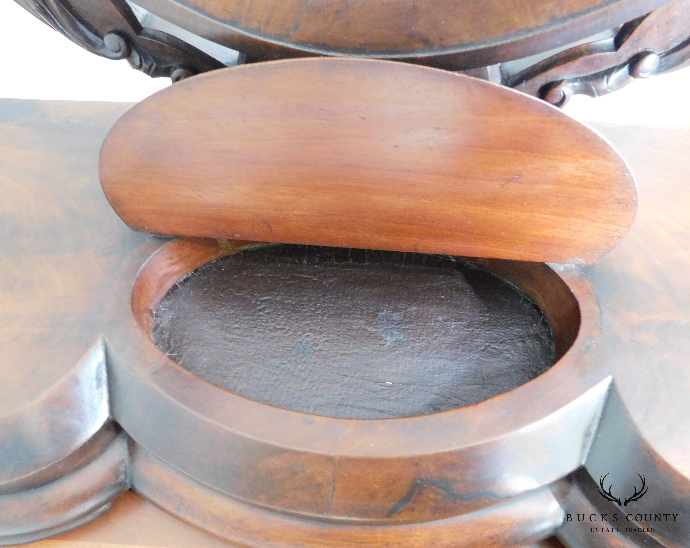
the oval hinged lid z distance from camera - 49.1 centimeters
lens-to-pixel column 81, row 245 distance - 56.0 centimeters
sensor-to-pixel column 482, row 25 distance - 44.9 centimeters
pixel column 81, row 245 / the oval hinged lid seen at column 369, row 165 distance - 19.7 centimeters
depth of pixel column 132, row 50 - 54.3 centimeters
